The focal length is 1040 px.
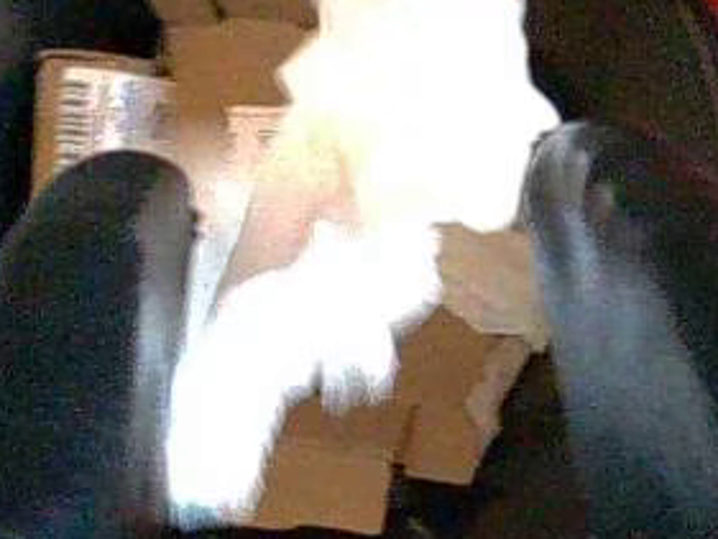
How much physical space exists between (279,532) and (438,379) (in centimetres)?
9.1

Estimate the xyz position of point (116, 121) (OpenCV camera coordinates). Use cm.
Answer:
(-10.6, -6.5, 44.1)

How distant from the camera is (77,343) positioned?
6.6 centimetres

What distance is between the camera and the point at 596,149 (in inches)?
3.42

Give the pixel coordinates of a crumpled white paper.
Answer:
(381, 123)

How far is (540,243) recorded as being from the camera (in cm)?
9.5

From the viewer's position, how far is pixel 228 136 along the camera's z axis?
0.439 metres

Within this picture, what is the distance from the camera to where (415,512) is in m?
0.412

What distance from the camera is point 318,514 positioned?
0.414 metres

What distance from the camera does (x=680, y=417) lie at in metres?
0.067

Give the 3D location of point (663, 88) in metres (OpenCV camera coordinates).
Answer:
(0.101, -0.060, 0.340)

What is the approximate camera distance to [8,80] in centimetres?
42.2
